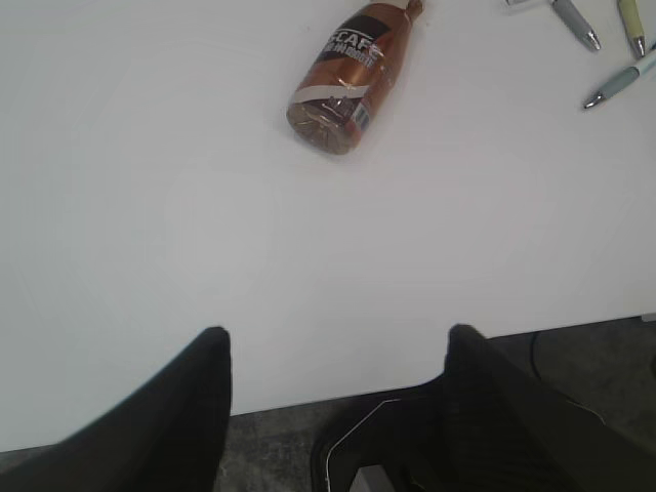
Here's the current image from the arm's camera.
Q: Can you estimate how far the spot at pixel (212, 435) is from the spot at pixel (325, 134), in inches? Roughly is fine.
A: ~11 in
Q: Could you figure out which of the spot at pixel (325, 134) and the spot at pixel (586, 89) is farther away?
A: The spot at pixel (586, 89) is the farther one.
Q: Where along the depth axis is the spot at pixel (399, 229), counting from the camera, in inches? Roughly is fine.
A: The spot at pixel (399, 229) sits about 15 in away.
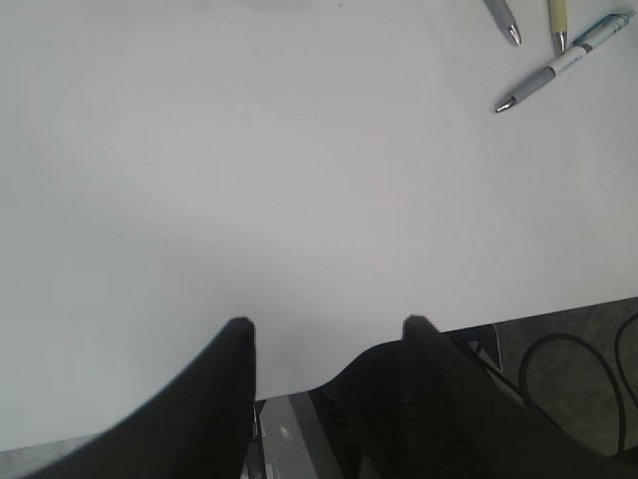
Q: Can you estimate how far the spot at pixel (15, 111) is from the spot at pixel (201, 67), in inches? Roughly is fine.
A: ~5 in
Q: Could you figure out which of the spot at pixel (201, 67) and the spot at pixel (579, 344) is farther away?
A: The spot at pixel (579, 344) is the farther one.
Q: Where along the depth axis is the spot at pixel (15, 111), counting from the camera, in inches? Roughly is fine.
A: The spot at pixel (15, 111) sits about 13 in away.
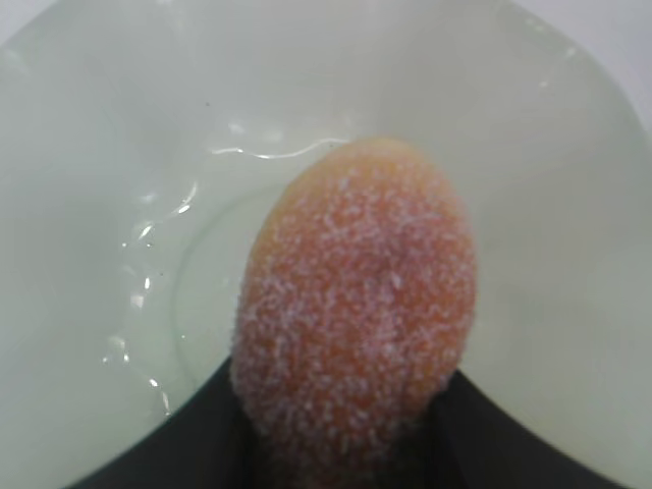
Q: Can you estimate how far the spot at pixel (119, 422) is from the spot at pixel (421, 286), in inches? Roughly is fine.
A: ~5 in
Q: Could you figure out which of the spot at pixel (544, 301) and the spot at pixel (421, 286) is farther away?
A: The spot at pixel (544, 301) is the farther one.
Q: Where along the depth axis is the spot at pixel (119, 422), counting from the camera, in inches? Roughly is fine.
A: The spot at pixel (119, 422) sits about 6 in away.
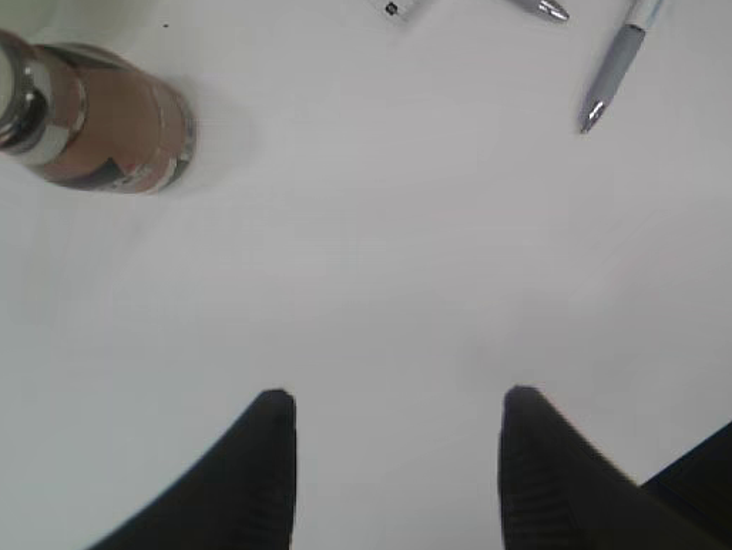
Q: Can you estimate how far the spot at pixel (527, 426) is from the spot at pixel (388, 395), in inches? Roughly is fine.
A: ~11 in
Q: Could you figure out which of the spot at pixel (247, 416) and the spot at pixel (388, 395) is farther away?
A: The spot at pixel (388, 395) is the farther one.
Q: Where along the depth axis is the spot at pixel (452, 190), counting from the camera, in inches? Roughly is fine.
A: The spot at pixel (452, 190) sits about 14 in away.
